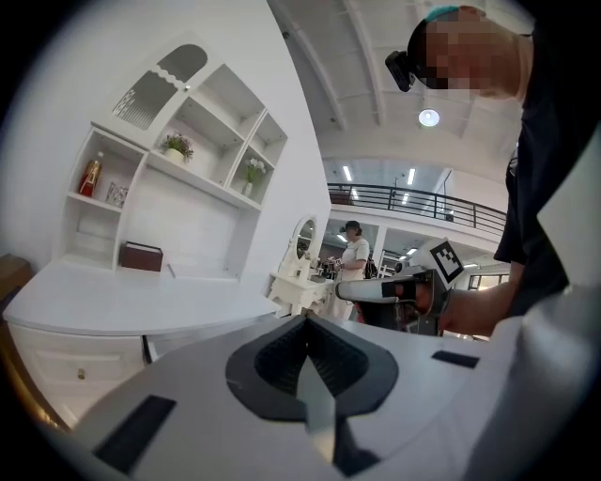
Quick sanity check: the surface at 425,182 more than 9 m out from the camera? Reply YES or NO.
NO
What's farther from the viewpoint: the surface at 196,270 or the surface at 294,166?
the surface at 294,166
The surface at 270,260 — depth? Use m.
about 1.48 m
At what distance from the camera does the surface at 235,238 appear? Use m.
about 1.00 m
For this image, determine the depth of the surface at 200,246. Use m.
about 0.83 m
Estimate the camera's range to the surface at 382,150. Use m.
about 3.91 m
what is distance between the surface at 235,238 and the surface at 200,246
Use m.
about 0.26 m
